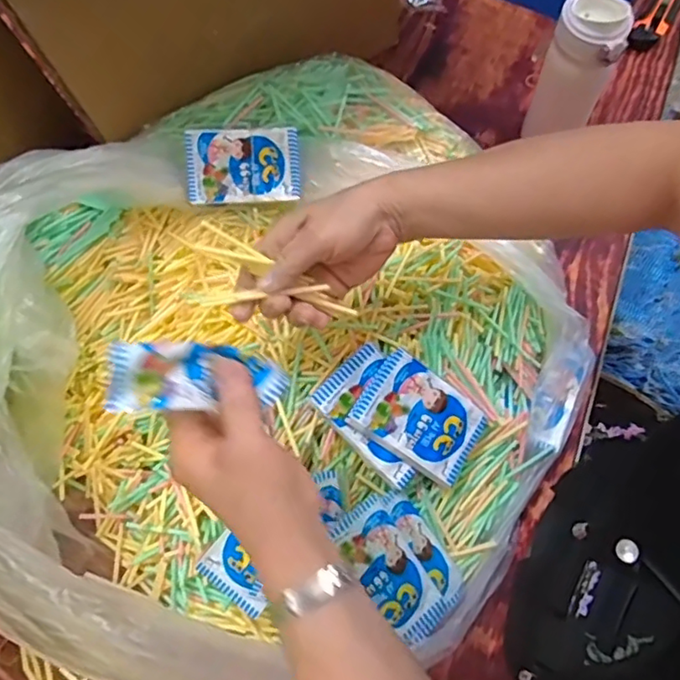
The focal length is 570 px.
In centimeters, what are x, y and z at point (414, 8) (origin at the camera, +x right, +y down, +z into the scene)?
(10.6, -46.4, 76.2)

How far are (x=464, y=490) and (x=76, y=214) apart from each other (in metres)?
0.489

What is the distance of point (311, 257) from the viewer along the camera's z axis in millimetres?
395

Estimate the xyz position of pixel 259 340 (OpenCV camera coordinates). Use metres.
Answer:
(-0.069, -0.001, 0.506)

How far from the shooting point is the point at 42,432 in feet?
1.764

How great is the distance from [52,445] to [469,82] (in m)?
0.622

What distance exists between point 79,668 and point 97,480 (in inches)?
7.88

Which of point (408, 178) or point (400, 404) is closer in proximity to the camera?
point (408, 178)

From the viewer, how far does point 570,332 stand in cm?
51.7

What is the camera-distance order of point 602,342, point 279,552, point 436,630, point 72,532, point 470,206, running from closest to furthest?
point 279,552
point 470,206
point 436,630
point 72,532
point 602,342

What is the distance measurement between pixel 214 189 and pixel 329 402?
24.2 centimetres

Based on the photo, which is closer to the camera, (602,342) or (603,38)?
(603,38)

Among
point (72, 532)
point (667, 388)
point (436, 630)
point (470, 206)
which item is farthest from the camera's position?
point (667, 388)

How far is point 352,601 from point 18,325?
0.358 m

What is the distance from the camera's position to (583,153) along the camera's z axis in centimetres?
33.2

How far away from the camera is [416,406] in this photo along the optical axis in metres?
0.472

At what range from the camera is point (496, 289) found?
527 millimetres

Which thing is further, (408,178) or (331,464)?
(331,464)

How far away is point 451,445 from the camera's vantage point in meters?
0.478

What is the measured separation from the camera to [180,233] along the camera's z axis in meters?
0.581

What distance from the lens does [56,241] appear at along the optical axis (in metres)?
0.616

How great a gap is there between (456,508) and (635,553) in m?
0.250

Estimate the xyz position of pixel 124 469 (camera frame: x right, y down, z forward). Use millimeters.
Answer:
(-188, 113, 528)
